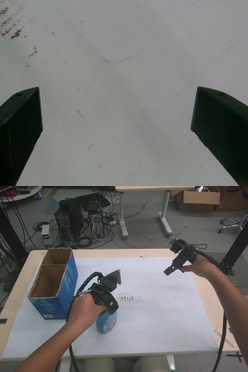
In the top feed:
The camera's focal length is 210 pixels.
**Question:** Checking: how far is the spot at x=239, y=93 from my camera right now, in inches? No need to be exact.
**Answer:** Around 11 inches

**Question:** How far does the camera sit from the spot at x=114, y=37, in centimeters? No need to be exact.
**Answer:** Around 26 centimeters

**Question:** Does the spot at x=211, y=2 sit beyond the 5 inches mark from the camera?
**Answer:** Yes

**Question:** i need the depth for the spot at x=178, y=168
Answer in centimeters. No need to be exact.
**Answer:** Around 26 centimeters

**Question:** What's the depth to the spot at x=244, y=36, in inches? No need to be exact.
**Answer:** Around 11 inches

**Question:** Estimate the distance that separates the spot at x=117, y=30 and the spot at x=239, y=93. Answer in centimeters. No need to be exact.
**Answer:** Around 17 centimeters

